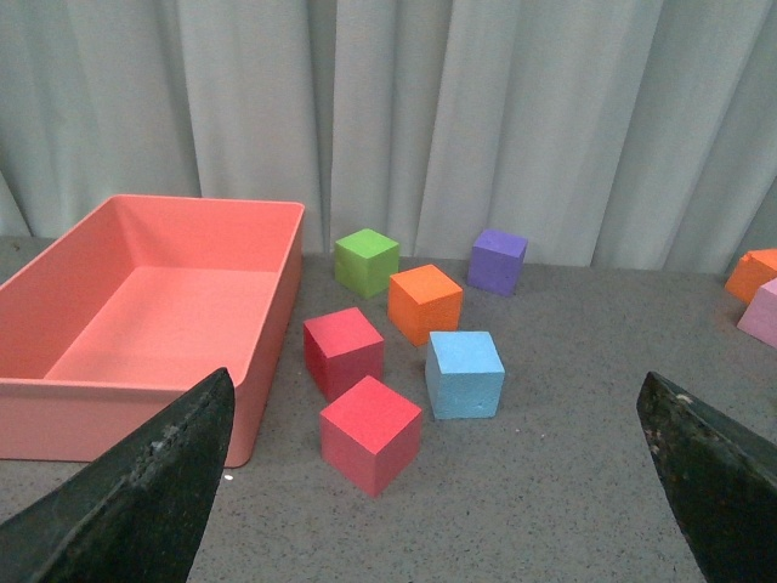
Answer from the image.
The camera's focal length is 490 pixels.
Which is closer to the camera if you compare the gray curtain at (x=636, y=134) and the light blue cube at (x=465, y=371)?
light blue cube

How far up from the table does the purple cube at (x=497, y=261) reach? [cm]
6.6

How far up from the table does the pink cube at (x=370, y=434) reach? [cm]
5.7

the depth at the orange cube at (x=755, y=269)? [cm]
65.6

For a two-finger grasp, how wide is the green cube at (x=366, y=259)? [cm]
8.1

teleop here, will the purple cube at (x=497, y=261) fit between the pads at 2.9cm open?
No

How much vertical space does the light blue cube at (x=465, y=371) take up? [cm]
6.2

